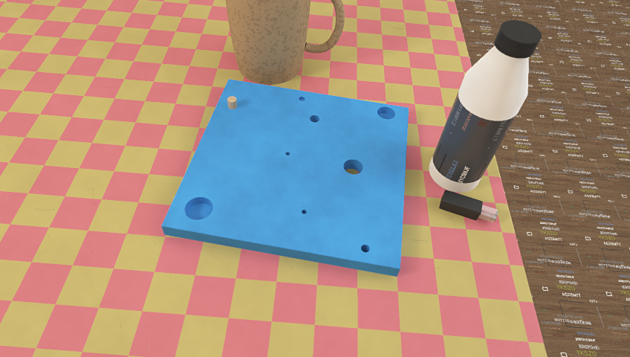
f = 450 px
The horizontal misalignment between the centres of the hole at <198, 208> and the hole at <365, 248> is 150 mm.
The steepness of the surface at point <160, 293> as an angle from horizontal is 0 deg.
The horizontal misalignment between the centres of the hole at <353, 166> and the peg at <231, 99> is 148 mm.
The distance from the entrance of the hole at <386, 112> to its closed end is 9 mm.
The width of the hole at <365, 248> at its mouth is 8 mm.
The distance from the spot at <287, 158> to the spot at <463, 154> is 165 mm.
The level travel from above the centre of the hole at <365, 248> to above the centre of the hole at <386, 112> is 173 mm.
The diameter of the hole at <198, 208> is 25 mm.
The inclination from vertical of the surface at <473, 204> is 89 deg.
